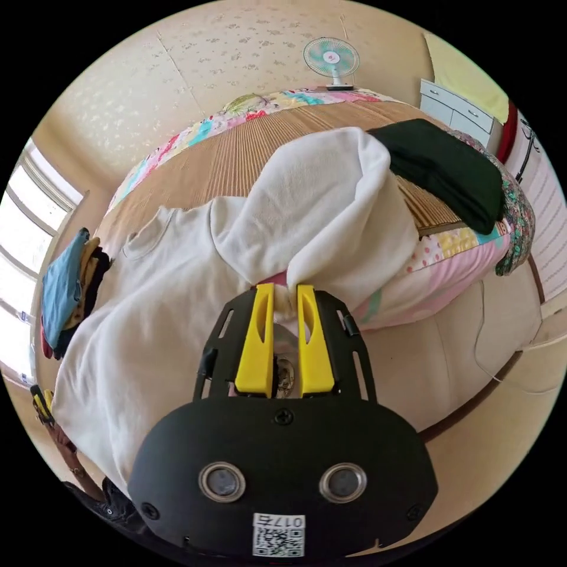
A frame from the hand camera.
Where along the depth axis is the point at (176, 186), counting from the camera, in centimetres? Depth: 40.6 cm.
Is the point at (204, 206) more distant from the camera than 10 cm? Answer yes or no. yes
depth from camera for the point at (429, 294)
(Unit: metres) It's about 0.190 m away.
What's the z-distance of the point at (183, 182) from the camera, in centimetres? Maybe 40.0 cm.
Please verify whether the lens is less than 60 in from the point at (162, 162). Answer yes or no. yes
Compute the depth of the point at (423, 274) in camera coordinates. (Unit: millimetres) 176 mm.
